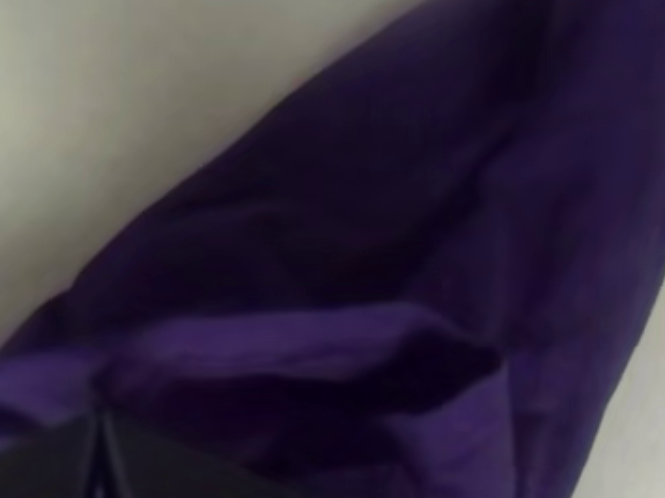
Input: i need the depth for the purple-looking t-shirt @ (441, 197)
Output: roughly 237mm
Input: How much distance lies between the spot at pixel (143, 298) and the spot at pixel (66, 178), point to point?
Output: roughly 67mm
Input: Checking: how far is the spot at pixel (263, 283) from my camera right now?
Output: roughly 185mm
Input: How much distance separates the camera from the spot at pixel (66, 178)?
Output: roughly 206mm
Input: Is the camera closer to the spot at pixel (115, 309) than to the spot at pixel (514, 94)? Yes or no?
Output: yes
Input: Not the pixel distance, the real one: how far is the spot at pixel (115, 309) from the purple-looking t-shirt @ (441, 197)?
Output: roughly 128mm
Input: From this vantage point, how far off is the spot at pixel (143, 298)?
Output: roughly 167mm
